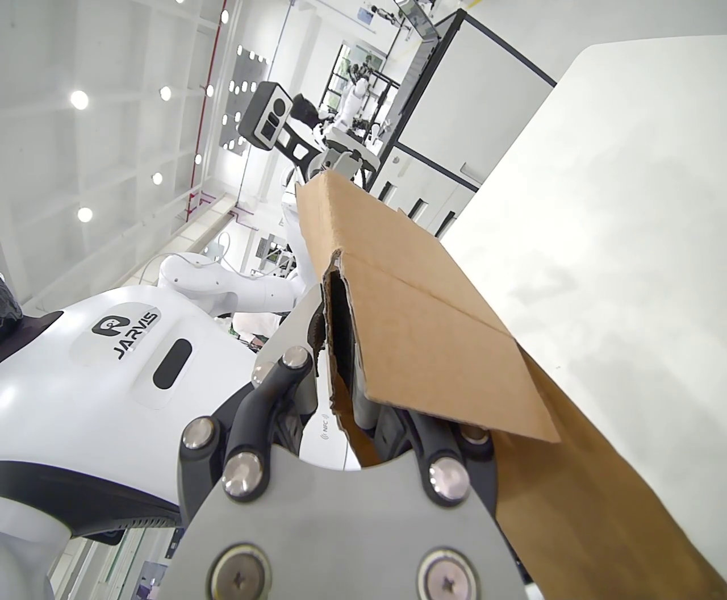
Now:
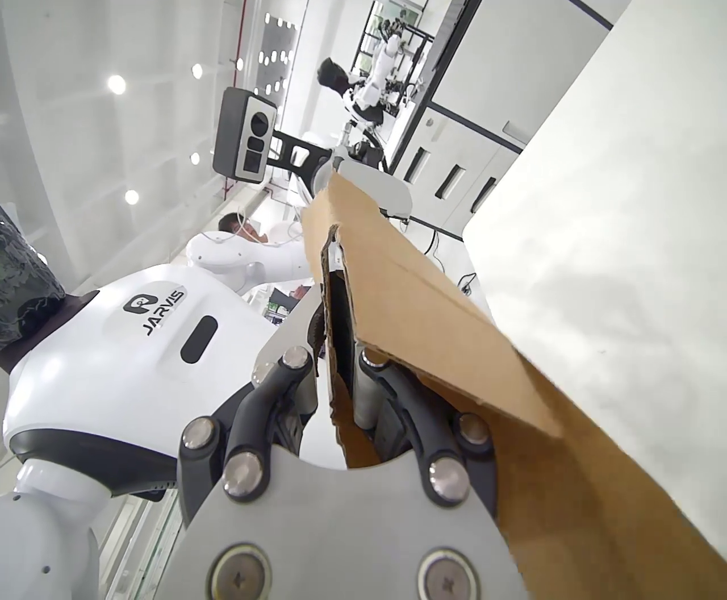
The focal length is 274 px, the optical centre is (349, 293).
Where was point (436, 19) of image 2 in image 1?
[399, 66]
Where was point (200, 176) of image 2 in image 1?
[161, 196]
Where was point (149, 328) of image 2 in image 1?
[120, 351]
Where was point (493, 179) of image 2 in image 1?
[452, 213]
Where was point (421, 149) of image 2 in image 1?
[388, 183]
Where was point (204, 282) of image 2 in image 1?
[178, 304]
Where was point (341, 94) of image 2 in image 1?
[311, 128]
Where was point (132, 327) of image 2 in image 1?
[101, 350]
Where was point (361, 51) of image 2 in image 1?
[329, 89]
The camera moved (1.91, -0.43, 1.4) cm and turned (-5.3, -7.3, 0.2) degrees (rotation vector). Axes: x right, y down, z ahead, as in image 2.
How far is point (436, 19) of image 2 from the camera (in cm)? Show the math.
Match in image 1: (399, 66)
Lens distortion: too large to triangulate
Estimated depth ≈ 443.5 cm
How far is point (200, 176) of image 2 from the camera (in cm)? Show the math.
Match in image 1: (161, 196)
Lens distortion: small
Without the rotation = (161, 196) rotated by (5.3, 7.3, -0.2) degrees = (203, 176)
Shift in x = 203 − 200 = 3 px, too small to triangulate
Estimated depth ≈ 525.9 cm
